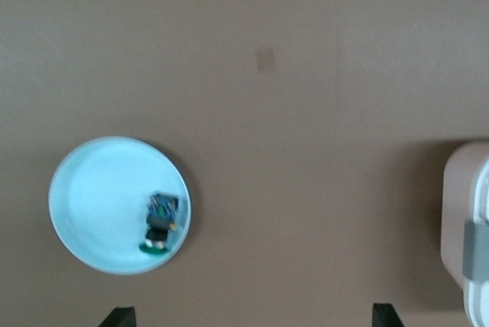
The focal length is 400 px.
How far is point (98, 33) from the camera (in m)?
0.507
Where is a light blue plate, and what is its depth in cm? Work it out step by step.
Pixel: (104, 185)
Opposite edges: (49, 205), (189, 205)
Apparent size = 189 − 49 = 140 px
Actual size ≈ 18.4 cm
Distance = focal length × actual size / apparent size = 400 × 18.4 / 140 = 52.6 cm
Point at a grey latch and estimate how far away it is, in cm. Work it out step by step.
Pixel: (483, 238)
Opposite edges: (481, 282), (484, 223)
Apparent size = √((484 − 481)² + (282 − 223)²) = 59 px
Actual size ≈ 6.2 cm
Distance = focal length × actual size / apparent size = 400 × 6.2 / 59 = 42.0 cm
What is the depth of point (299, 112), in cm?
53.2
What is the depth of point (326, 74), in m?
0.525
